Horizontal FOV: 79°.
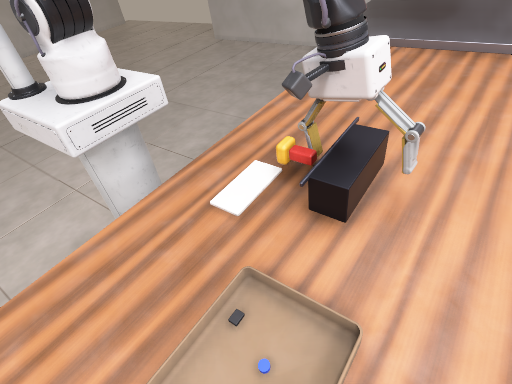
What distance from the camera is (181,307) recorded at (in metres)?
0.376

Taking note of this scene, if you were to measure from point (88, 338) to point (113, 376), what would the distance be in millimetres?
62

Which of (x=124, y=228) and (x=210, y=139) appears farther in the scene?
(x=210, y=139)

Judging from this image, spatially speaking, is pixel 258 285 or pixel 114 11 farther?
pixel 114 11

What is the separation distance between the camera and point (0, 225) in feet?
5.936

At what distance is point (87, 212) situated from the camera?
1801mm

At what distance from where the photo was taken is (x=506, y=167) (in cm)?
49.0

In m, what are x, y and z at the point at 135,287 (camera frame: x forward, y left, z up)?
(0.406, 0.157, -0.124)

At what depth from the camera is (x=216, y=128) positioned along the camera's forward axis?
7.781ft

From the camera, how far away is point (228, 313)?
1.178 feet

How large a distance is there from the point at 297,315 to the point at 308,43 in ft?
12.312

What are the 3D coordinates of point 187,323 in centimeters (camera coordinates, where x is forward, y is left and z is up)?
(35.9, 7.9, -15.2)

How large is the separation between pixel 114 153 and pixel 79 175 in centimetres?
157.9

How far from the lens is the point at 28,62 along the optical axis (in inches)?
181.67

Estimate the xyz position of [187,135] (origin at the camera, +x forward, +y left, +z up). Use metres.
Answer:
(2.345, 0.515, 0.425)

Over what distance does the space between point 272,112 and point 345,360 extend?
551mm

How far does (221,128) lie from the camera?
92.99 inches

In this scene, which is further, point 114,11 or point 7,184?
point 114,11

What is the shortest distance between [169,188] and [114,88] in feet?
1.158

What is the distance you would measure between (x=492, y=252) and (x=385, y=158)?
0.724ft

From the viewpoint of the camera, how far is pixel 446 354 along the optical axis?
0.302 m

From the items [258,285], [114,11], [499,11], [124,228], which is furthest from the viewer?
[114,11]

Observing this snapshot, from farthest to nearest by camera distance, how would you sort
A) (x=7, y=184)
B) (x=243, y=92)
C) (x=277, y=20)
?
(x=277, y=20) → (x=243, y=92) → (x=7, y=184)
